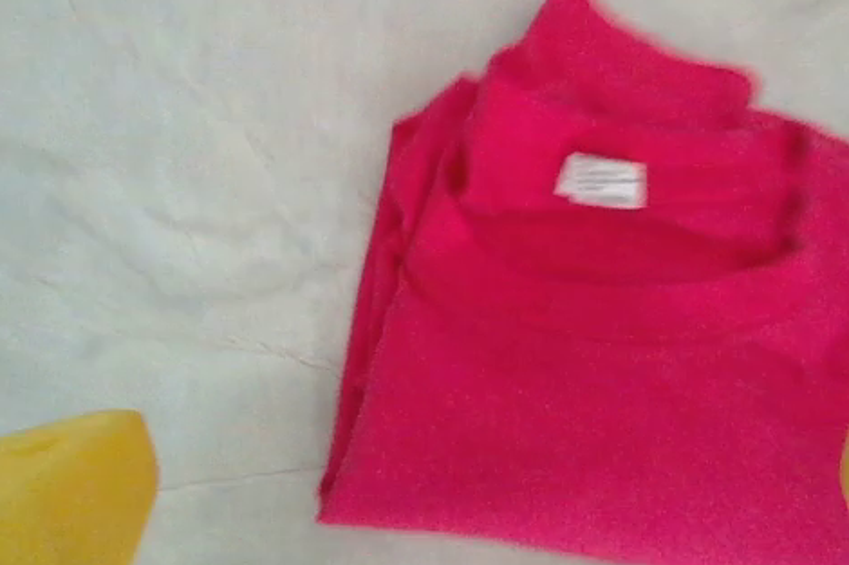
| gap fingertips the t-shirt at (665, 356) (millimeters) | 155 |
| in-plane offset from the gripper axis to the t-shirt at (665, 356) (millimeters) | right: 57 / down: 84 |
